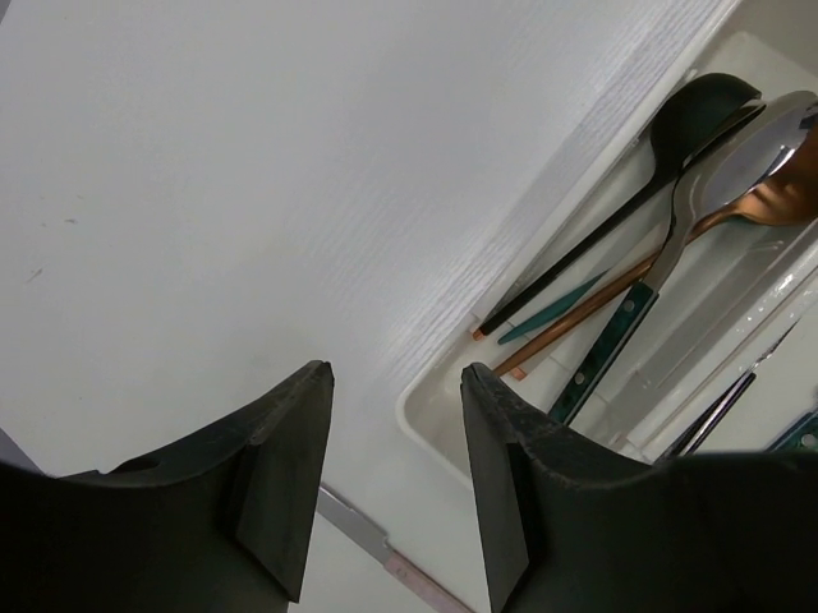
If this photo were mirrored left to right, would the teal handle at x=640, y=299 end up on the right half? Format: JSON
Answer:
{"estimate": "no"}
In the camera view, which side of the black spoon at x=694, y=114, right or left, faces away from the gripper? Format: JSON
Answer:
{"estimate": "right"}
